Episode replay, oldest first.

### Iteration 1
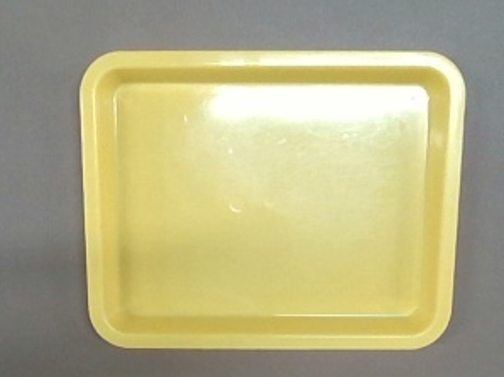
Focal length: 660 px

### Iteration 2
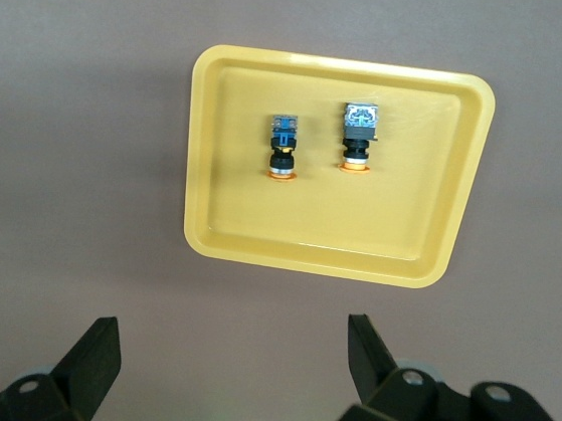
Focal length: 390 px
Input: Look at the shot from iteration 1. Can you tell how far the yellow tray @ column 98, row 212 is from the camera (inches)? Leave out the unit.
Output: 23.1
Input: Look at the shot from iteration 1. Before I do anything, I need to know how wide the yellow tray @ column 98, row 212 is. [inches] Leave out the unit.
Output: 13.2
